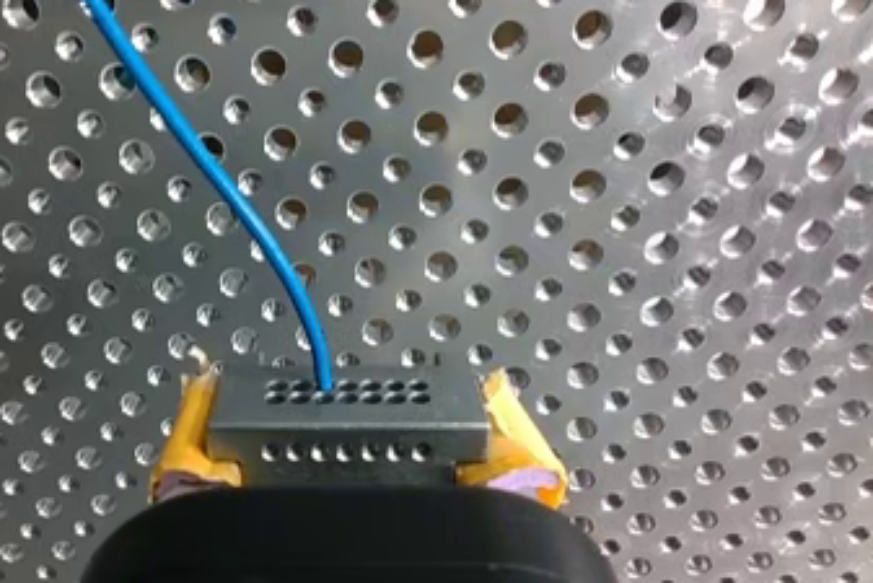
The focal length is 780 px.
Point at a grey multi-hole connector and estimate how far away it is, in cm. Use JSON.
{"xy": [387, 431], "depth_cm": 12.1}
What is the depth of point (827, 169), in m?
0.207
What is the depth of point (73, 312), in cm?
23.7
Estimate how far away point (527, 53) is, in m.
0.195
